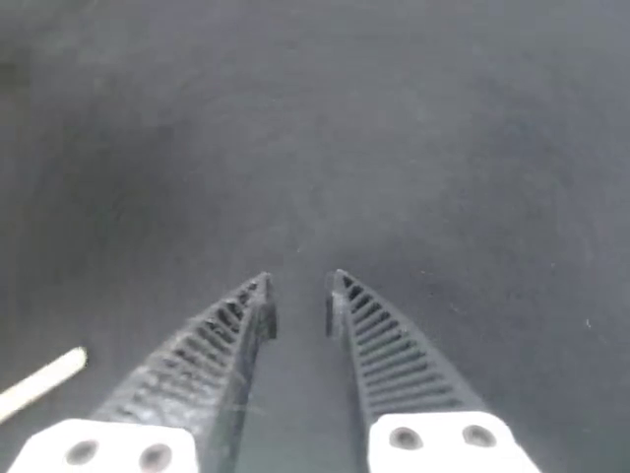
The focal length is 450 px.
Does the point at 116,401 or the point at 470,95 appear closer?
the point at 116,401

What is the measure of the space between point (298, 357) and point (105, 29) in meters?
0.158

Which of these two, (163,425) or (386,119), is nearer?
(163,425)

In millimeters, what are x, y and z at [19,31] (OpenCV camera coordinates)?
(-123, -85, 190)

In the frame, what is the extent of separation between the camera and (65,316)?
0.524ft

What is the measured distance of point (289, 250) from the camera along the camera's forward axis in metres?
0.166

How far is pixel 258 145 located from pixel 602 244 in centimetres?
13.6

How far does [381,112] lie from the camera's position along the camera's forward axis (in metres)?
0.181

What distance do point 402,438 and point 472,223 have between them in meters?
0.109

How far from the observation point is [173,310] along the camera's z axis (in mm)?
160

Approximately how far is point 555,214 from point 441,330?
63 millimetres

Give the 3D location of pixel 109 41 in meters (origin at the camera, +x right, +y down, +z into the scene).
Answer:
(-0.084, -0.079, 0.189)

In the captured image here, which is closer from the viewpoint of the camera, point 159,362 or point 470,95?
point 159,362

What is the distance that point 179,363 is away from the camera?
0.312 ft

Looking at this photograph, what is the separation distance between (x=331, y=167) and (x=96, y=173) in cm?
9.1

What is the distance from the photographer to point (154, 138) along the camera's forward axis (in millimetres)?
178

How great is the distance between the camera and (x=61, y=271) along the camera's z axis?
0.164 metres

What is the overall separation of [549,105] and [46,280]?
0.674 ft

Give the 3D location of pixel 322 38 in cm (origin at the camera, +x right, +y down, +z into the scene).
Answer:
(0.6, -8.1, 19.0)

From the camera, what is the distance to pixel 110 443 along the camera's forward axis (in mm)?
74

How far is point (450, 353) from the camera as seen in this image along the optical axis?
157 millimetres
